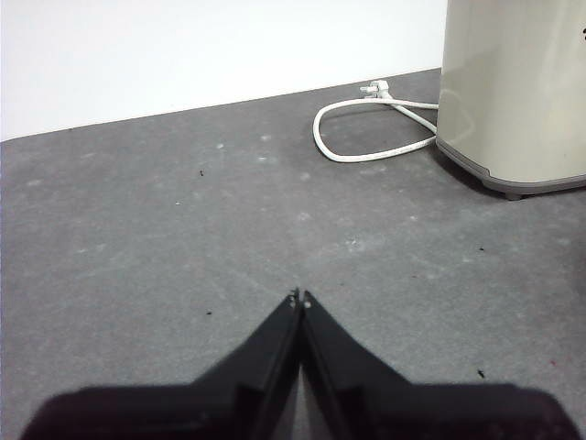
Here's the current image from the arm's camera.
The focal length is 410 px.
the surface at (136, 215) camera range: 0.438 m
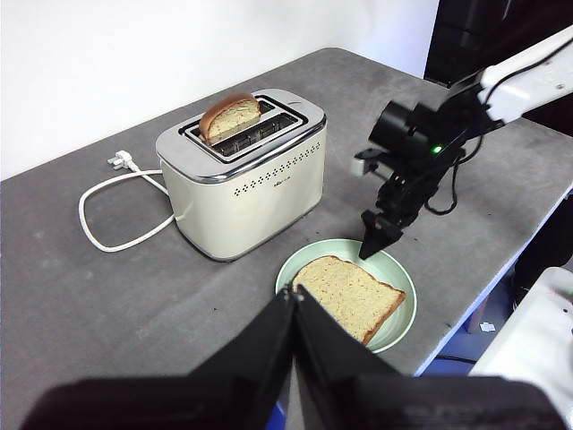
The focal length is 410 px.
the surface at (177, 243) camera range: 0.681 m
